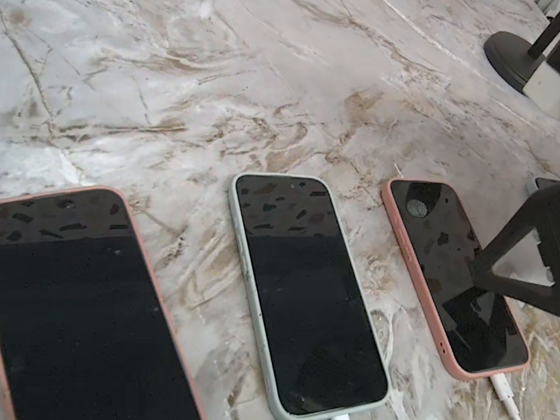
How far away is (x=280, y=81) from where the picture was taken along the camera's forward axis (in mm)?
365

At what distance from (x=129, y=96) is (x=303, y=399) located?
20.3 centimetres

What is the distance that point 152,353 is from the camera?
21.4 cm

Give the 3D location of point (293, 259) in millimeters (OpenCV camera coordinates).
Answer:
(9, 28, 269)

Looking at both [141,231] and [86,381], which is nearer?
[86,381]

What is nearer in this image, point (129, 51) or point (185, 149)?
point (185, 149)

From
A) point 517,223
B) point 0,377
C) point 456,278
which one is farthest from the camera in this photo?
point 456,278

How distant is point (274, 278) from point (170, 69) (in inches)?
6.37

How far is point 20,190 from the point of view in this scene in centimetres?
24.3

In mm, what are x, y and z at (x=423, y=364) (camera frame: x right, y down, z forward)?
(89, 89, 278)

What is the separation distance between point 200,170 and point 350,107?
15.4 cm

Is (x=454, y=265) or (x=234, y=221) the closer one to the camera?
(x=234, y=221)

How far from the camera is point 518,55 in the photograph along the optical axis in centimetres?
54.6

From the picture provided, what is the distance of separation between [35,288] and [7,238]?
0.027m

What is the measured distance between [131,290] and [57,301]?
0.031m

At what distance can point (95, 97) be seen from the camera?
29.0cm

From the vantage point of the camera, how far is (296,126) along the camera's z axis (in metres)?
0.347

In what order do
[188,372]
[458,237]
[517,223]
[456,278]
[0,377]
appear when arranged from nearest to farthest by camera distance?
[0,377] → [188,372] → [517,223] → [456,278] → [458,237]

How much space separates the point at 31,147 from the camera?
0.257 metres

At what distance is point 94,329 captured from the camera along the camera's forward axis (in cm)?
21.1

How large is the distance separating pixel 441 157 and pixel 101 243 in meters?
0.288

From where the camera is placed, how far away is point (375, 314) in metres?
0.284

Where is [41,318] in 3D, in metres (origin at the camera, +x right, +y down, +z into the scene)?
(-0.103, 0.044, 0.205)
